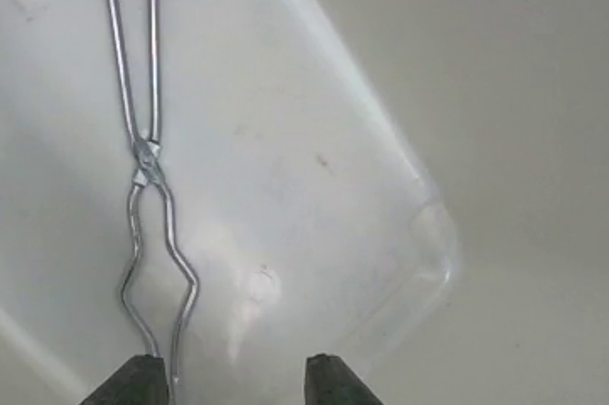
From where this photo was taken, how far away is the white bin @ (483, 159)?
[A] 26.2 cm
[B] 14.4 cm
A
Is the white bin found on the right side of the jaws from the camera's view?
[A] No
[B] Yes
B
